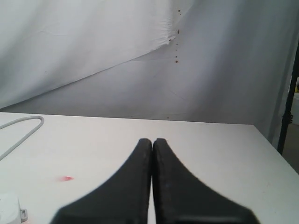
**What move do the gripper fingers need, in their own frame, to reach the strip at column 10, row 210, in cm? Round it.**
The move is 20 centimeters left, 18 centimeters down and 16 centimeters forward.

